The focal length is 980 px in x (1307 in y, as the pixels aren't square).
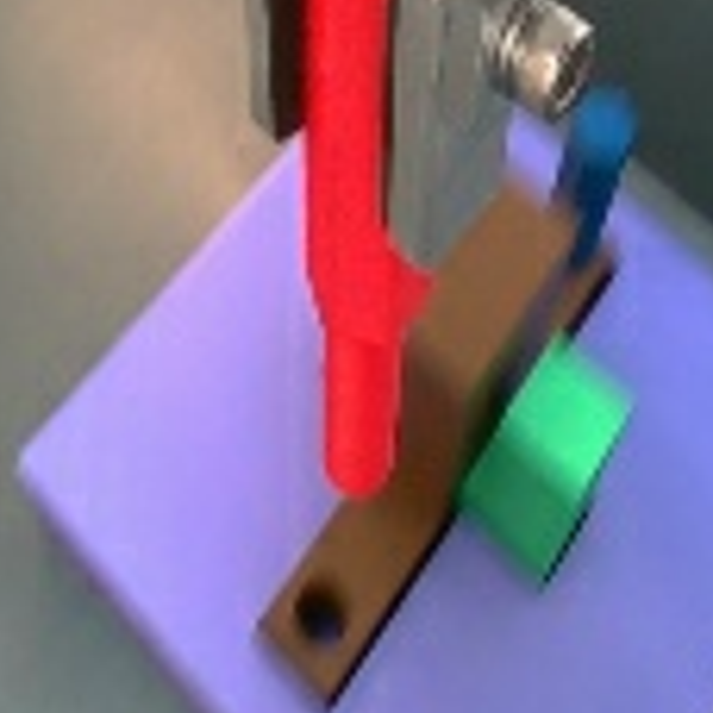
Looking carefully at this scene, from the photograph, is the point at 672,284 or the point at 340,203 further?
the point at 672,284

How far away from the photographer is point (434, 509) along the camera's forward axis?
0.337 metres

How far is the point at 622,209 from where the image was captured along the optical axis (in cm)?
41.2

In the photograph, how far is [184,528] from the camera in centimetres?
34.5

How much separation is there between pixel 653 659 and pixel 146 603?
0.174m

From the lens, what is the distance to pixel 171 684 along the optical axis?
377 millimetres

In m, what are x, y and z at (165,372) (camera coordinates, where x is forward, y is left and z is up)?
(0.369, 0.073, -0.004)

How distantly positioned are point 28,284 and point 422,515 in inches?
8.41

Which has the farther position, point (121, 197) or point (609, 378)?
point (121, 197)

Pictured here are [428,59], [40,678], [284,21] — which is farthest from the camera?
[40,678]

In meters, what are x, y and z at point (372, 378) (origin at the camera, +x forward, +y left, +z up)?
(0.184, -0.003, -0.003)

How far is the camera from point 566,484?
0.303 metres

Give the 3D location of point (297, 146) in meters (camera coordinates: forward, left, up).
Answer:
(0.416, 0.026, 0.067)

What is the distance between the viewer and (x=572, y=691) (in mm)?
331

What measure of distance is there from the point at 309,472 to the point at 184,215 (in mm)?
149

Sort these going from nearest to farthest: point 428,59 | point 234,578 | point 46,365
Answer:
point 428,59 < point 234,578 < point 46,365

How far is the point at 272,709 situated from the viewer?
322 mm

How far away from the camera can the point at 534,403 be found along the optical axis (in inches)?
12.20

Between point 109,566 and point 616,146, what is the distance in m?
0.207

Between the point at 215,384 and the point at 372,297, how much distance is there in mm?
207

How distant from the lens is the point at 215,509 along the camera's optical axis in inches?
13.73

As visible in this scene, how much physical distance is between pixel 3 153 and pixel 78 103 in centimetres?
4.2

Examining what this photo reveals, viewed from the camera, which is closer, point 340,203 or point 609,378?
point 340,203
